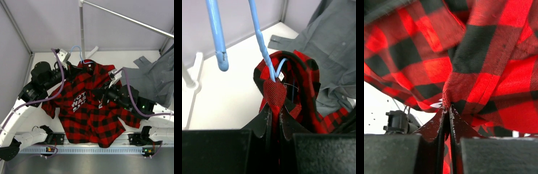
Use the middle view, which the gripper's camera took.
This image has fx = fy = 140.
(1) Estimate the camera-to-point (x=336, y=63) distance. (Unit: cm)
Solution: 61.2
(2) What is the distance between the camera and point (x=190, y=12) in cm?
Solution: 53.6
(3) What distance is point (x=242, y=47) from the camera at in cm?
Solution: 75.8
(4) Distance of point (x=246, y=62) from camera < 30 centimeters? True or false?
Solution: False
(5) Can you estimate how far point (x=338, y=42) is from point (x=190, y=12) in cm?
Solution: 58.1
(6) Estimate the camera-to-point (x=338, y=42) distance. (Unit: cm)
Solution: 55.4
